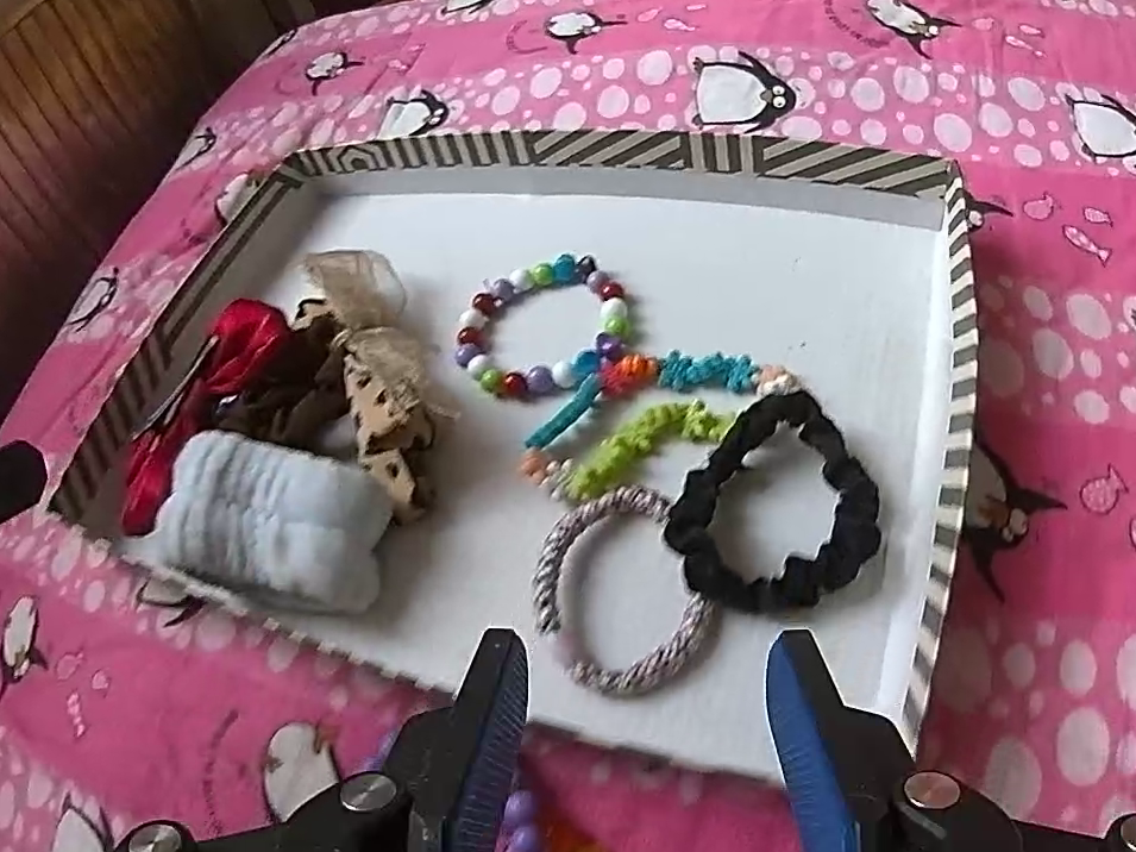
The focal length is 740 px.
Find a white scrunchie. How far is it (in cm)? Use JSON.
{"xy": [255, 515], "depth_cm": 21.1}
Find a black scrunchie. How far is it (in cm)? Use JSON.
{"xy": [849, 547], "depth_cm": 19.3}
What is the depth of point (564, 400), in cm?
25.4
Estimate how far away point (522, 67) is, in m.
0.370
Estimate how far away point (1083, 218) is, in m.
0.260
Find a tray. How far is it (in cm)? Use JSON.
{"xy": [829, 263], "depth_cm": 26.7}
